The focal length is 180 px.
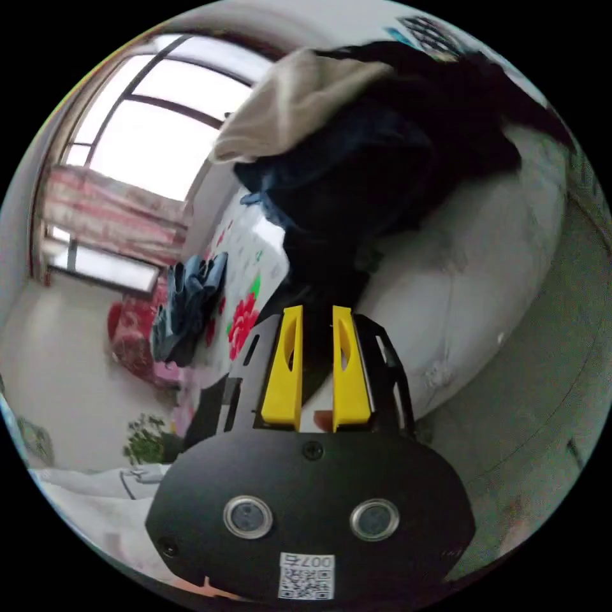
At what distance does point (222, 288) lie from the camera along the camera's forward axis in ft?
2.51

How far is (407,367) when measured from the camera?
7.26 inches

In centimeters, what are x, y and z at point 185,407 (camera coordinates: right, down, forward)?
(-82.3, 64.5, 95.5)

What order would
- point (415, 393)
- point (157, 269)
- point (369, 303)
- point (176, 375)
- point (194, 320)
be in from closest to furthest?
point (415, 393) < point (369, 303) < point (194, 320) < point (176, 375) < point (157, 269)

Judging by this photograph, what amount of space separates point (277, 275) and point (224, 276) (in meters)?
0.51

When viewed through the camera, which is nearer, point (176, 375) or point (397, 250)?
point (397, 250)

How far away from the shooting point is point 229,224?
1.07 m

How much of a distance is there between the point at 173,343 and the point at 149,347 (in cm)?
72.9

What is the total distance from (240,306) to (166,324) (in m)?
0.67

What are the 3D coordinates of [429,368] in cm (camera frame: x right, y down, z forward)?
(13.9, 6.3, 16.7)

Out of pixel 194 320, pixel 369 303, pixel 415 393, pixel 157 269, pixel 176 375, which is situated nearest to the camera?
pixel 415 393

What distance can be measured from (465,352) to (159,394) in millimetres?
2133

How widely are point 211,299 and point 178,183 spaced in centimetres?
147.7

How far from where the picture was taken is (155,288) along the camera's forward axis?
5.192ft

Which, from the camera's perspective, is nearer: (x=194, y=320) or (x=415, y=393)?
(x=415, y=393)

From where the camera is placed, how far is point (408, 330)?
0.20 metres

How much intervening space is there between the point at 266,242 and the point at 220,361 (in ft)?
1.44

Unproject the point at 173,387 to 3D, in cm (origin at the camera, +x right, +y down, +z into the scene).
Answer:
(-115.5, 65.6, 122.0)

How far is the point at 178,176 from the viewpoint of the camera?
3.785 feet

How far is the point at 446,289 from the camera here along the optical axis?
170 mm

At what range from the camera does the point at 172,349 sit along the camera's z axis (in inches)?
34.89

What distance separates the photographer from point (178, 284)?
0.65 m

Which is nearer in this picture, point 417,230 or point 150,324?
point 417,230
